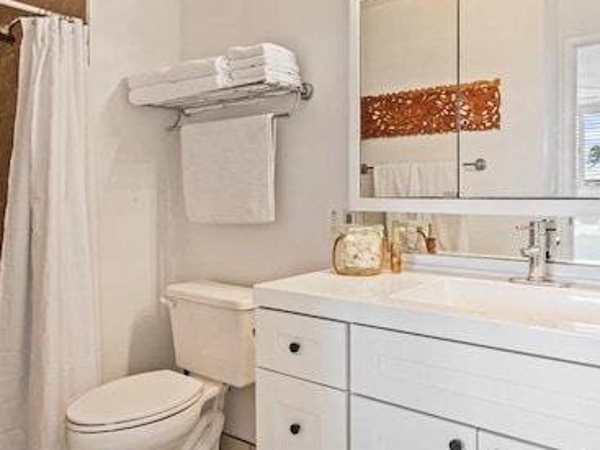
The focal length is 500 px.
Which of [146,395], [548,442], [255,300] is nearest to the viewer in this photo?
[548,442]

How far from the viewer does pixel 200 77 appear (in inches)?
76.5

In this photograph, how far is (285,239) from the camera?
2076 millimetres

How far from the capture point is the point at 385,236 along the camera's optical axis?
1787mm

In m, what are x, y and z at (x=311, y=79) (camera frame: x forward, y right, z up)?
(1.96, 0.05, 0.58)

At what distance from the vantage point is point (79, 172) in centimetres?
199

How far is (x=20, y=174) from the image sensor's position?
6.48 feet

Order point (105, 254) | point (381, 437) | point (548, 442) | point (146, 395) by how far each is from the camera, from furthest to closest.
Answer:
point (105, 254)
point (146, 395)
point (381, 437)
point (548, 442)

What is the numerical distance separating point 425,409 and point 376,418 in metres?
0.14

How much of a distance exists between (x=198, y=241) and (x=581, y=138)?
1.65 meters

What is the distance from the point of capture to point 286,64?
1.88 metres

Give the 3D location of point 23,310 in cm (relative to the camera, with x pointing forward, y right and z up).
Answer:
(201, -108, -33)

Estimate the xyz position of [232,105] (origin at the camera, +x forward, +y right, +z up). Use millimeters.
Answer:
(2190, -294, 528)

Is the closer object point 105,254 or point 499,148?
point 499,148

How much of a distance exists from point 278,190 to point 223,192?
0.77 feet

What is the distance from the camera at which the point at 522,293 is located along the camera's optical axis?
4.70ft

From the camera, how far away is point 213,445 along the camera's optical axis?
207 cm

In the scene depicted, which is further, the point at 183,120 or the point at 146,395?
the point at 183,120

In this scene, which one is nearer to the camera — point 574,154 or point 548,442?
point 548,442

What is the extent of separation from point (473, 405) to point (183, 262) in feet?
5.38

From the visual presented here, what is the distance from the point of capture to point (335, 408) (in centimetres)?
137

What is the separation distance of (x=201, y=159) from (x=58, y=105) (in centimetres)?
58

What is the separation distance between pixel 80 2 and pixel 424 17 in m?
1.47
